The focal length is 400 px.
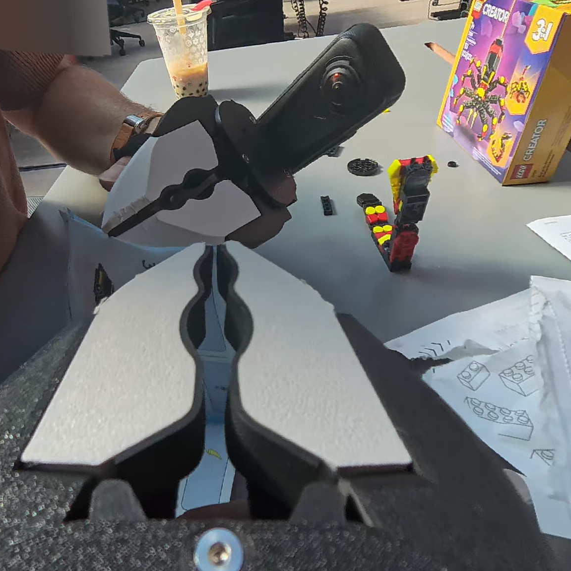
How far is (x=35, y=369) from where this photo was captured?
72 mm

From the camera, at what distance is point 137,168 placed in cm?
16.5

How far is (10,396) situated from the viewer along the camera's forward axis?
6.6 centimetres

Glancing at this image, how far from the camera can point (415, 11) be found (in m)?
4.218

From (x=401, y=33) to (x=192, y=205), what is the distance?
88.2cm

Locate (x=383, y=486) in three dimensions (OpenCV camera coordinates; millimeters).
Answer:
(14, 31, 65)

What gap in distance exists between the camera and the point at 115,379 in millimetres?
73

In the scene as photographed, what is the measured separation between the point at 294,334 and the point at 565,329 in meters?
0.185

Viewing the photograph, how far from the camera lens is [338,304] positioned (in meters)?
0.308

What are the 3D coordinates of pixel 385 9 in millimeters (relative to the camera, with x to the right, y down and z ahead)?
(985, -2903, 4367)

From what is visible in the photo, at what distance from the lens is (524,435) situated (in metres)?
0.218

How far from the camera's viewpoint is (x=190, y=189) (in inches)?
8.01

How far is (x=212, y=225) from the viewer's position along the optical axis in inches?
7.31

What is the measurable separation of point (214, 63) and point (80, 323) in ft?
2.859

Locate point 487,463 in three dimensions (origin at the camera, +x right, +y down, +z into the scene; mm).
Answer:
(31, 28, 72)

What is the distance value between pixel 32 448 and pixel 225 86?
75.0 centimetres
